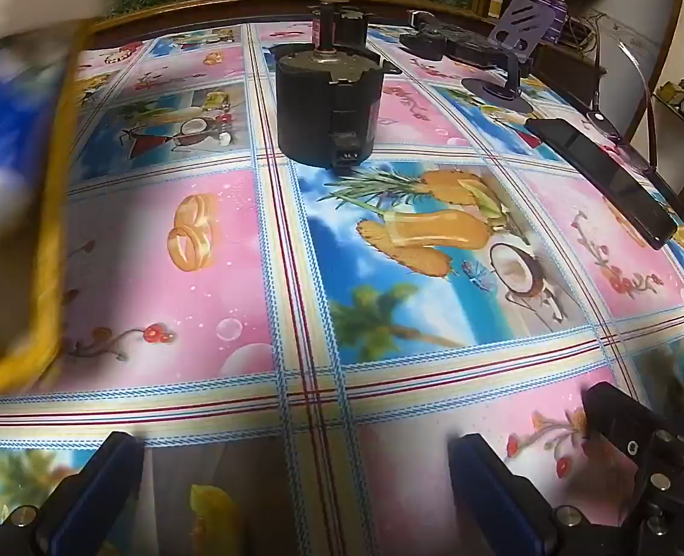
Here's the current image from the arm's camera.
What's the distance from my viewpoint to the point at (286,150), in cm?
20.7cm

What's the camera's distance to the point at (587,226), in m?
0.211m

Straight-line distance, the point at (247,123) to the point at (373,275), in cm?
15.4cm

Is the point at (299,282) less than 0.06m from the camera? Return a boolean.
false

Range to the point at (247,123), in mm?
236mm

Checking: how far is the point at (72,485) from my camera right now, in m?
0.061m

